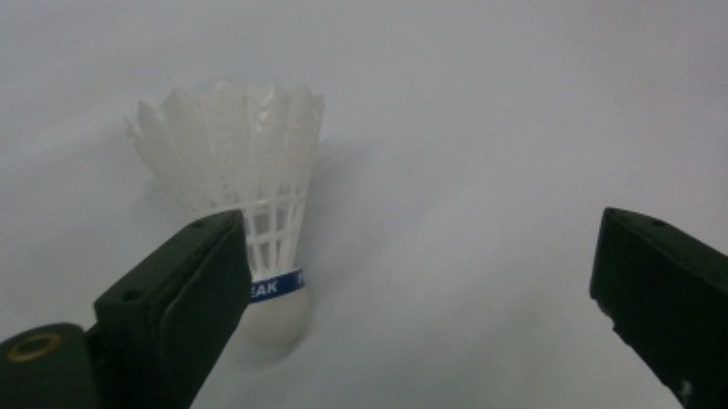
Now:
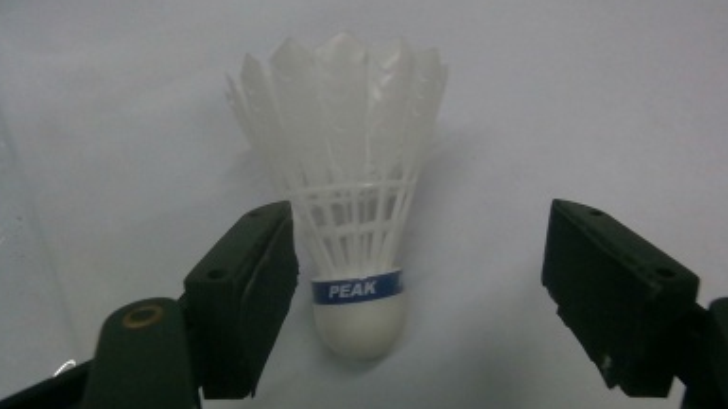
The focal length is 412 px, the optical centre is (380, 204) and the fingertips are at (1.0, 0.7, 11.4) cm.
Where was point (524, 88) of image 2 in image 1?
[401, 101]
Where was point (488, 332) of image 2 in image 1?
[386, 312]
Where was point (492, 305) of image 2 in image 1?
[387, 290]
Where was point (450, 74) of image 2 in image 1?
[327, 101]
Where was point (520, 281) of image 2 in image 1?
[411, 267]
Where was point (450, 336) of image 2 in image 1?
[353, 319]
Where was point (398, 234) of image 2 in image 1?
[294, 240]
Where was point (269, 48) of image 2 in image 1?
[159, 94]
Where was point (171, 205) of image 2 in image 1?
[82, 234]
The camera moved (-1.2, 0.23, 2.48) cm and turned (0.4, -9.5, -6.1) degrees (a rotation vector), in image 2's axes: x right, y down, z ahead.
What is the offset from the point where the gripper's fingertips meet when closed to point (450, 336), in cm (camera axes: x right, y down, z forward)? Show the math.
Match in image 1: (353, 319)
Lens distortion: small
Without the rotation = (353, 319) rotated by (-0.4, 9.5, 6.1) degrees = (409, 322)
Disparity in x = 409 - 450 = -41 px
Pixels from centre = 409 - 380 = 29 px
Depth = (focal length · move right - pixels from centre · move ahead) / disparity = (412 · (-1.2) - 29 · 2.48) / (-41) = (-494.4 - 71.92) / (-41) = -566.32 / (-41) = 13.8 cm
Right of the camera = (x - centre x) · depth / focal length = (450 - 380) · 13.8 / 412 = 2.3 cm
Down from the camera = (y - centre y) · depth / focal length = (336 - 204) · 13.8 / 412 = 4.4 cm
From the fingertips = (right, down, depth) - fingertips = (2.3, 4.4, 13.8) - (1.0, 0.7, 11.4) = (1.3, 3.7, 2.4) cm
Between the fingers? no
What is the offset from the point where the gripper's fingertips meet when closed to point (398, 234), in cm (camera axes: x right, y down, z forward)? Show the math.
Match in image 1: (294, 240)
Lens distortion: small
Without the rotation = (294, 240) rotated by (-0.4, 9.5, 6.1) degrees = (360, 237)
Disparity in x = 360 - 398 = -38 px
Pixels from centre = 360 - 380 = -20 px
Depth = (focal length · move right - pixels from centre · move ahead) / disparity = (412 · (-1.2) - (-20) · 2.48) / (-38) = (-494.4 - (-49.6)) / (-38) = -444.8 / (-38) = 11.7 cm
Right of the camera = (x - centre x) · depth / focal length = (398 - 380) · 11.7 / 412 = 0.5 cm
Down from the camera = (y - centre y) · depth / focal length = (234 - 204) · 11.7 / 412 = 0.9 cm
From the fingertips = (right, down, depth) - fingertips = (0.5, 0.9, 11.7) - (1.0, 0.7, 11.4) = (-0.5, 0.2, 0.3) cm
Between the fingers? yes
